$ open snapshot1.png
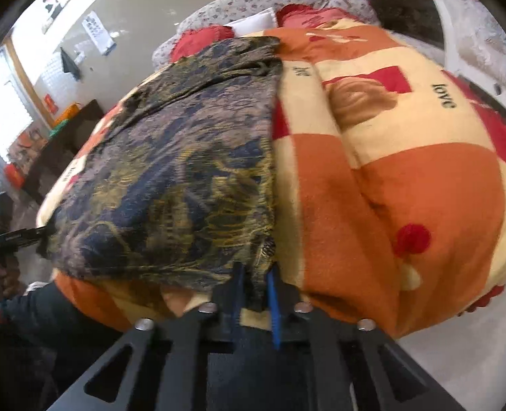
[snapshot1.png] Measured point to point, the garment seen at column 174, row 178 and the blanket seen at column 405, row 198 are 16.4 cm apart.
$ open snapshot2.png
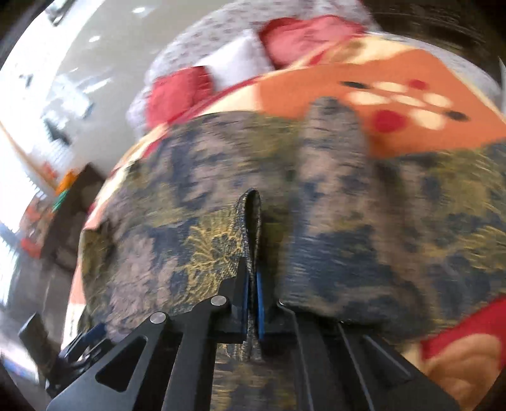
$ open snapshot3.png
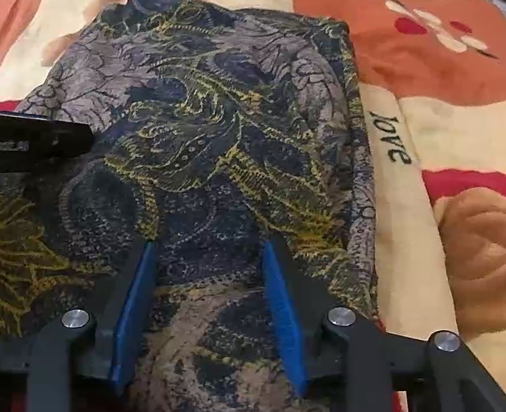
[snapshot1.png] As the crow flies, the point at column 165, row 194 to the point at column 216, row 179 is 3.7 cm.
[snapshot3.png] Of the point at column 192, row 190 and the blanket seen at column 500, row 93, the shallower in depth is the point at column 192, row 190.
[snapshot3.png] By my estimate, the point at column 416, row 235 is 17.3 cm from the camera.
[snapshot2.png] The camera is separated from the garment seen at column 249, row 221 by 11.9 cm.
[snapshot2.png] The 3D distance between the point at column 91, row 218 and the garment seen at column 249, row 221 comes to 56.1 cm.
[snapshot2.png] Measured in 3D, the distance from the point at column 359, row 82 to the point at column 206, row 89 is 54.7 cm.
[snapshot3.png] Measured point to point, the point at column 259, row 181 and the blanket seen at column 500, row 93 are 27.4 cm apart.
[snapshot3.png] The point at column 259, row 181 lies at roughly 13.4 cm from the camera.
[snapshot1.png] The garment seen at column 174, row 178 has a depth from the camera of 12.8 cm.
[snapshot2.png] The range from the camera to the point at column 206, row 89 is 54.8 cm.
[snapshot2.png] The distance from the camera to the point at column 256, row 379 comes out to 8.1 cm.
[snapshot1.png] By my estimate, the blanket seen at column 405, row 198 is 12.2 cm from the camera.
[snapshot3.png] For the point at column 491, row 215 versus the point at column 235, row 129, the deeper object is the point at column 491, row 215.
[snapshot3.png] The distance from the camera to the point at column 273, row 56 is 20.0 cm.
